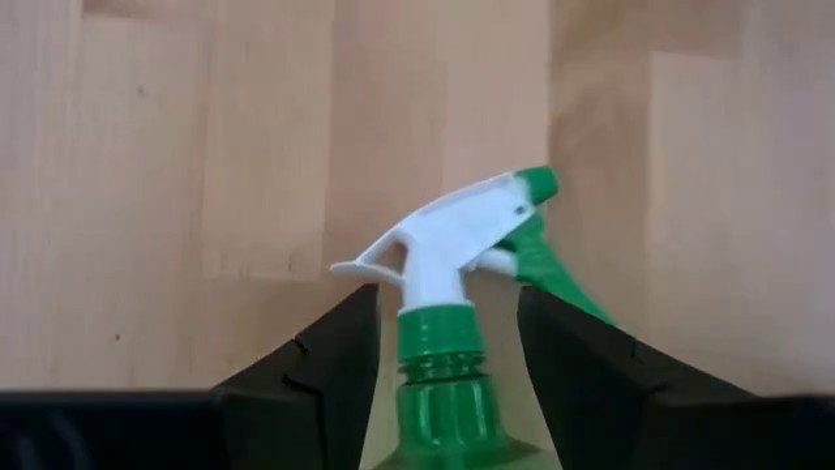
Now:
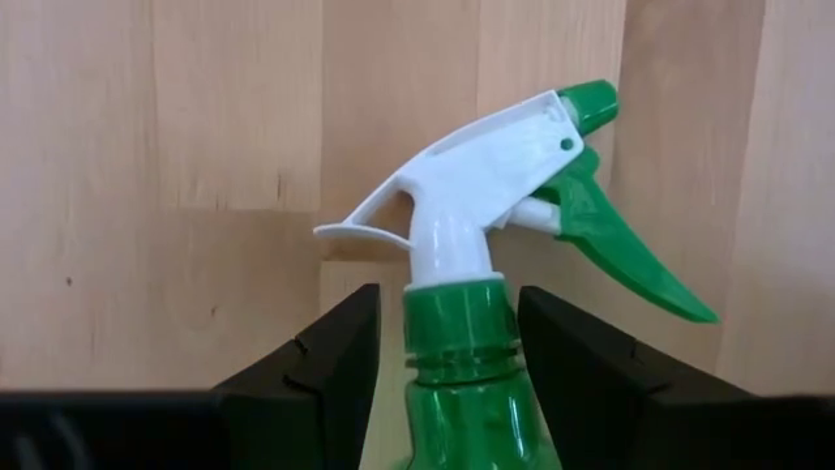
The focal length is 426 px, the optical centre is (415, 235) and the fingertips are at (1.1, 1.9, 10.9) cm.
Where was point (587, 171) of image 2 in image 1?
[536, 230]
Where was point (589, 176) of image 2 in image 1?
[536, 234]
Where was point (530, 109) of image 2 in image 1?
[493, 185]
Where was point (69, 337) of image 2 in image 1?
[110, 383]
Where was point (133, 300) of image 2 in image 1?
[166, 352]
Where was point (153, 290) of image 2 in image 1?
[183, 343]
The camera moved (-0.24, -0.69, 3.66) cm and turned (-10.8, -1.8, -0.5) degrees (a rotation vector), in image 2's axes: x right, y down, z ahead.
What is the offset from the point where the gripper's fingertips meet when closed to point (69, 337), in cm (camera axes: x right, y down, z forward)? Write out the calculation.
In image 1: (110, 383)
Lens distortion: small
With the camera's turn undone = (110, 383) rotated by (10.8, 1.8, 0.5) degrees = (142, 293)
Shift in x = 142 − 69 = 73 px
Pixels from centre = 142 − 415 = -273 px
Depth = (focal length × move right − pixels from centre × move ahead) / shift = (426 × (-0.24) − (-273) × 3.66) / 73 = (-102.24 − (-999.18)) / 73 = 896.94 / 73 = 12.3 cm
Right of the camera = (x − centre x) × depth / focal length = (69 − 415) × 12.3 / 426 = -10.0 cm
Down from the camera = (y − centre y) × depth / focal length = (337 − 235) × 12.3 / 426 = 2.9 cm
Offset = (right, down, depth) − fingertips = (-10.0, 2.9, 12.3) − (1.1, 1.9, 10.9) = (-11.1, 1.0, 1.4) cm
If I closed now, would that point be between the fingertips? no
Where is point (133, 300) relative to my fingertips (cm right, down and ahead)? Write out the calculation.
In image 1: (166, 352)
Lens distortion: small
With the camera's turn undone = (166, 352) rotated by (10.8, 1.8, 0.5) degrees = (191, 266)
Shift in x = 191 − 133 = 58 px
Pixels from centre = 191 − 415 = -224 px
Depth = (focal length × move right − pixels from centre × move ahead) / shift = (426 × (-0.24) − (-224) × 3.66) / 58 = (-102.24 − (-819.84)) / 58 = 717.6 / 58 = 12.4 cm
Right of the camera = (x − centre x) × depth / focal length = (133 − 415) × 12.4 / 426 = -8.2 cm
Down from the camera = (y − centre y) × depth / focal length = (300 − 235) × 12.4 / 426 = 1.9 cm
Offset = (right, down, depth) − fingertips = (-8.2, 1.9, 12.4) − (1.1, 1.9, 10.9) = (-9.3, 0.0, 1.5) cm
If I closed now, would that point be between the fingertips? no
